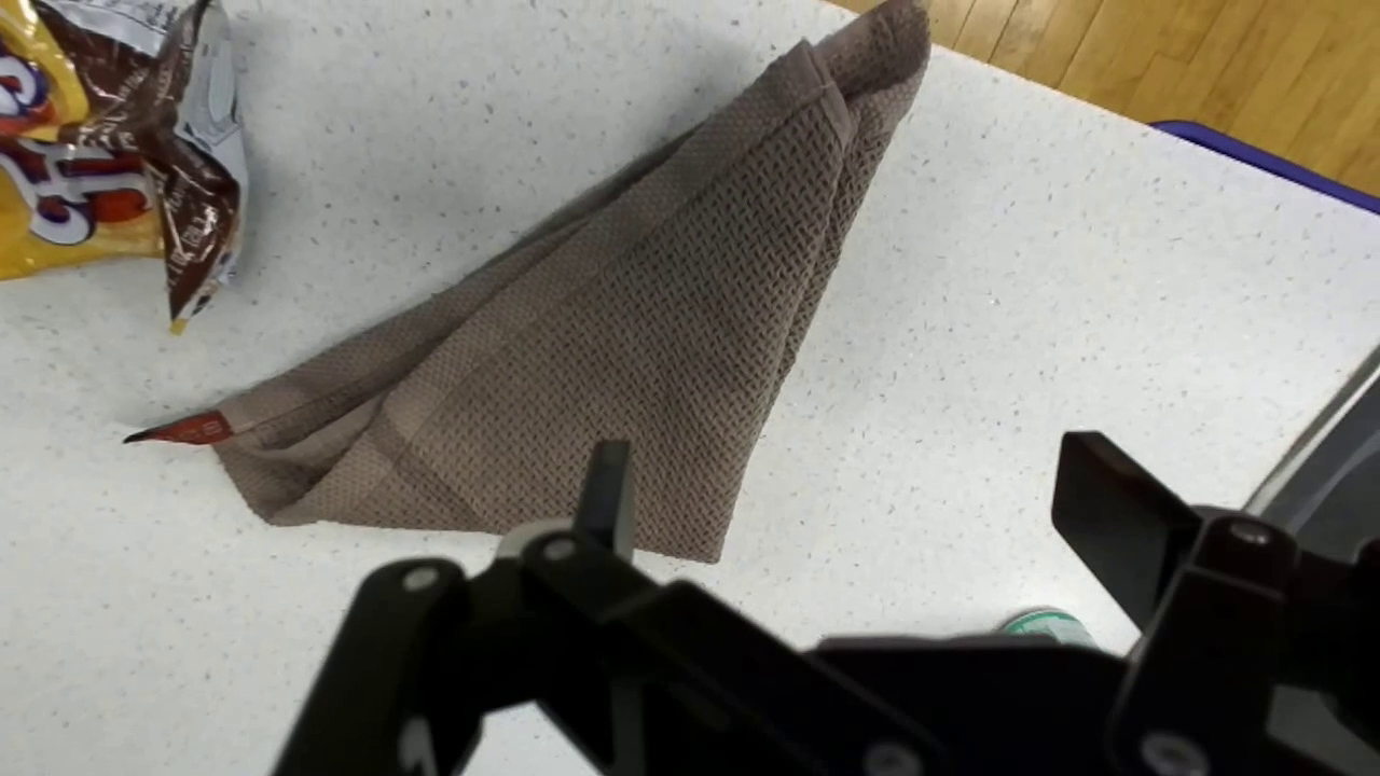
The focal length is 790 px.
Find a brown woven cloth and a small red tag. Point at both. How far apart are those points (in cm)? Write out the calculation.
Brown woven cloth: at (620, 332), depth ≈ 32.9 cm
Small red tag: at (203, 429), depth ≈ 32.8 cm
Offset in the image plane ≈ 17.8 cm
Depth offset = 32.9 - 32.8 = 0.1 cm
Total distance = sqrt(offset in the image plane^2 + depth offset^2) = sqrt(17.8^2 + 0.1^2) = 17.8 cm
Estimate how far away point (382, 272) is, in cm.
32.0
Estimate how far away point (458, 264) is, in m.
0.32
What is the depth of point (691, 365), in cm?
32.4
